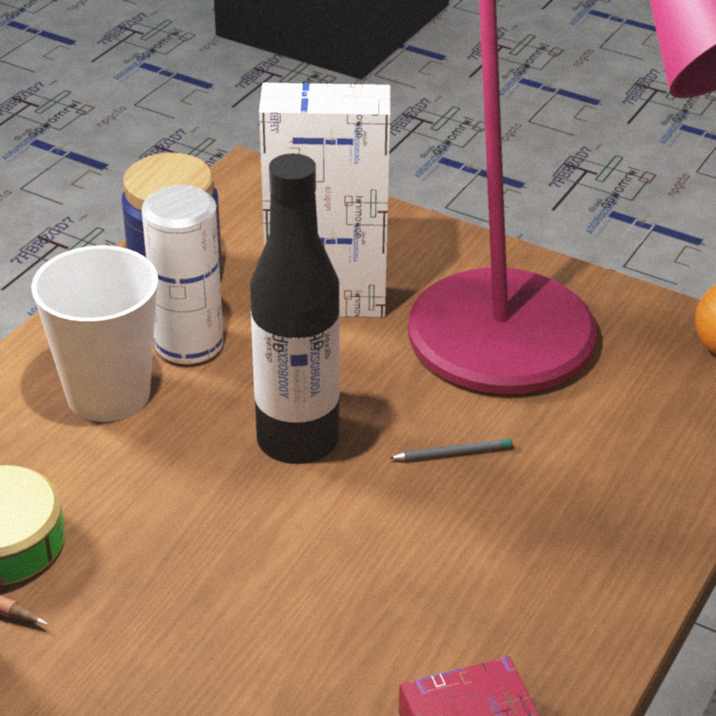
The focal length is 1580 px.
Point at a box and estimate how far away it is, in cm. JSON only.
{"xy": [343, 176], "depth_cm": 117.1}
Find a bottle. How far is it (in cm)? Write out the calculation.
Location: (295, 323)
Edge pixels: (251, 308), (339, 308)
Size in pixels = 339 - 251 = 88 px
Real size ~ 5.8 cm
Depth = focal length * real size / size in pixels = 1580 * 5.8 / 88 = 104.1 cm
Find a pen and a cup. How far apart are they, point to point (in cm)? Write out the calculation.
Pen: pixel (454, 450), depth ~ 112.9 cm
Cup: pixel (100, 346), depth ~ 110.0 cm
Difference across the image ~ 25.8 cm
Depth difference = 112.9 - 110.0 = 2.9 cm
Distance = sqrt(difference across the image**2 + depth difference**2) = sqrt(25.8**2 + 2.9**2) = 26.0 cm
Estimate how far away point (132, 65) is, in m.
2.992
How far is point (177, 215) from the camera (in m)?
1.128
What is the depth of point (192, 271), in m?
1.149
